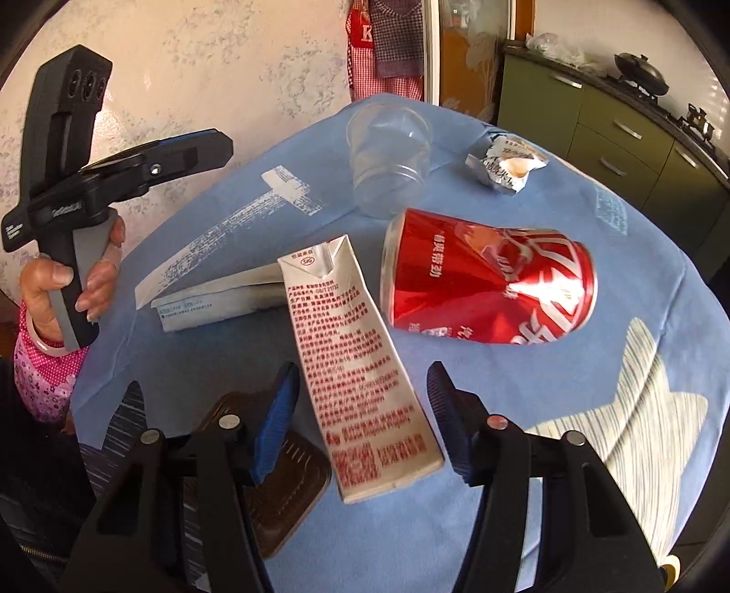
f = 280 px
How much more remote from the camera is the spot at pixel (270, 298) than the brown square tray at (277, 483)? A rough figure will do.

Roughly 61 mm

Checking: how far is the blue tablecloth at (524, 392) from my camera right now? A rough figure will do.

Roughly 134 mm

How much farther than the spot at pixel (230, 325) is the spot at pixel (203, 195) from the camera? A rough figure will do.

Roughly 105 mm

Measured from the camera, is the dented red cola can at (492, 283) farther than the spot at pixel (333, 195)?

No

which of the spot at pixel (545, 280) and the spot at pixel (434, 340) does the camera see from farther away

The spot at pixel (434, 340)

